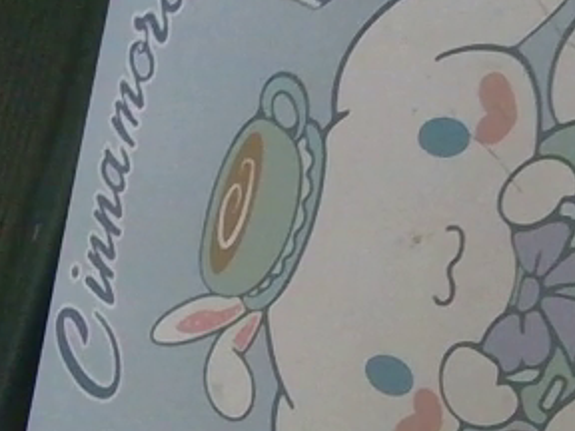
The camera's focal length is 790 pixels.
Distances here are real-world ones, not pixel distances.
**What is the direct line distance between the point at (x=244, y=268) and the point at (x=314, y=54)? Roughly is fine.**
The real-world distance between the point at (x=244, y=268) and the point at (x=314, y=54) is approximately 33 mm.

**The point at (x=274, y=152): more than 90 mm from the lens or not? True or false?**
True

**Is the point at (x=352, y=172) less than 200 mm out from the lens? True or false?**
True

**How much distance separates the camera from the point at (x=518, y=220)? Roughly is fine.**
From the lens, the point at (x=518, y=220) is about 95 mm away.

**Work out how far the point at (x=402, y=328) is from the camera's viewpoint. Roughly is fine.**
The estimated depth of the point at (x=402, y=328) from the camera is 104 mm.

